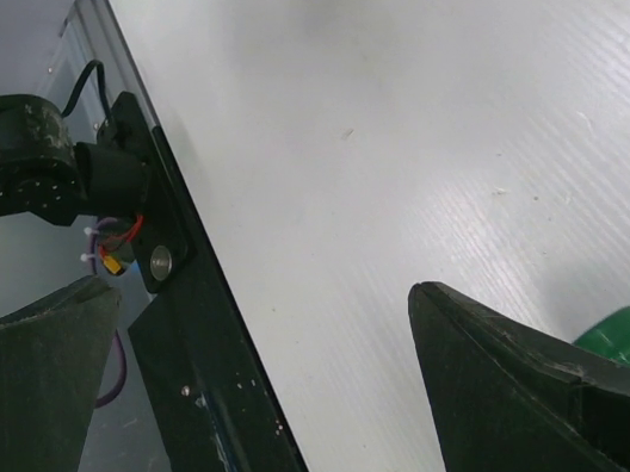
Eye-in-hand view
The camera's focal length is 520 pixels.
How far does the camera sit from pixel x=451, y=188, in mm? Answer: 279 mm
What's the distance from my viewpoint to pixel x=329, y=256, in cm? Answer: 32.7 cm
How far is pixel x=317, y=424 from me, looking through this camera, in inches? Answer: 12.8 in
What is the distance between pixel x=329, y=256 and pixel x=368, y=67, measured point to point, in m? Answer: 0.119 m
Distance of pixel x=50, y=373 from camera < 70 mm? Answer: Nope
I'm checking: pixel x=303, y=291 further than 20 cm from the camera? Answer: Yep
